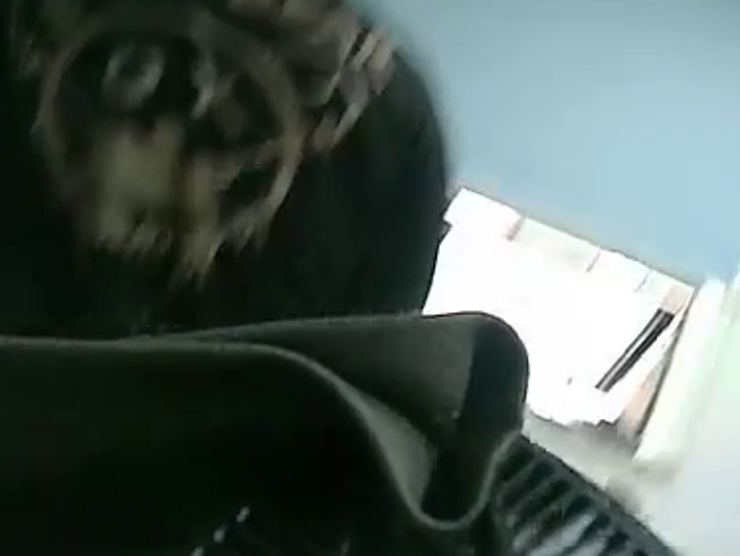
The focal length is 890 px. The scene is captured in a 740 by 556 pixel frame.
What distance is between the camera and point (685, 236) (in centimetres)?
302.8

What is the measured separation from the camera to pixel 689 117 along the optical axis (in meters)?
3.089

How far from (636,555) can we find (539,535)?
11 millimetres

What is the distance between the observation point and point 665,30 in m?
3.127

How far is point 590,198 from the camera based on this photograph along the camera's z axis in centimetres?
302.8

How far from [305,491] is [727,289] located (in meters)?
3.163

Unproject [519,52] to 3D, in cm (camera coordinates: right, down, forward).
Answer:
(51.9, -78.8, 308.8)

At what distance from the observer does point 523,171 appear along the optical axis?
3031mm

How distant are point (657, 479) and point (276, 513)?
3.038 m

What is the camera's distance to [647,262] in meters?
3.024

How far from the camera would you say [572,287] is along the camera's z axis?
280.5 cm

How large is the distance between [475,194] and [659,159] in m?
0.693

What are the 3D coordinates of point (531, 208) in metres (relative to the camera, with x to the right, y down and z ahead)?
(0.549, -0.238, 3.014)

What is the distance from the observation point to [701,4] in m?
3.145

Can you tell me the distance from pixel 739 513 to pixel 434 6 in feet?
6.723

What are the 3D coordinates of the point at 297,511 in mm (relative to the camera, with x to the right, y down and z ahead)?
(-9, 29, 111)

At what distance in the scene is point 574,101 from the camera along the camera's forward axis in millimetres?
3074
